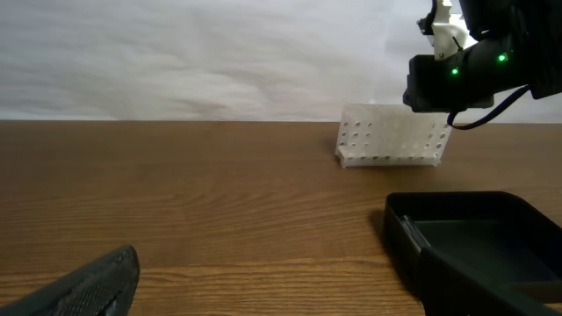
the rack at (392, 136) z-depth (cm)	46.8
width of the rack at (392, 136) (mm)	105
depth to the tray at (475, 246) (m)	0.336
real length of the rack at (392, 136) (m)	0.189
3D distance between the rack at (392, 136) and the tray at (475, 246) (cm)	19.9
